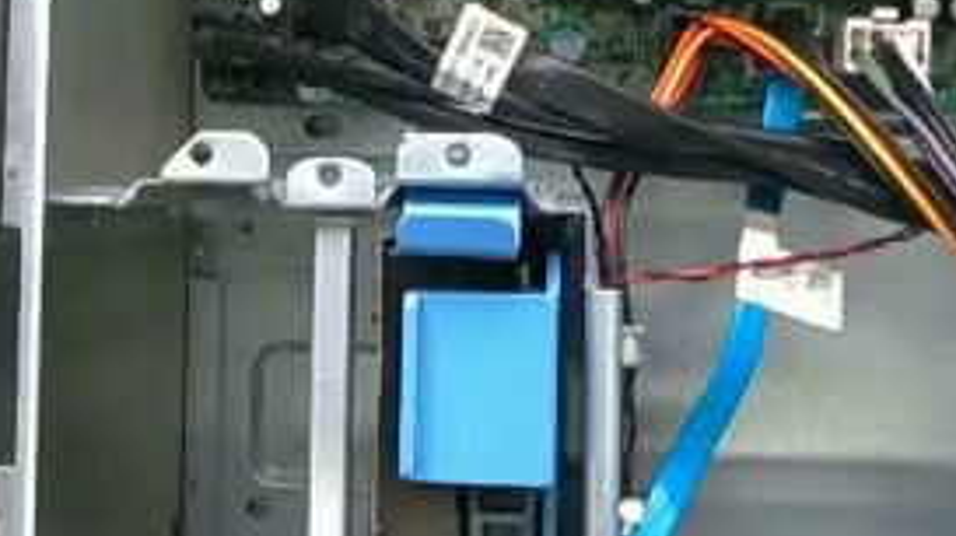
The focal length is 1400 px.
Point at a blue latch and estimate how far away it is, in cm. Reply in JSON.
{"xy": [478, 366], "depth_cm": 19.0}
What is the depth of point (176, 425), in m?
0.336
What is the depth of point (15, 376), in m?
0.185
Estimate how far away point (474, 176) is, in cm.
19.0
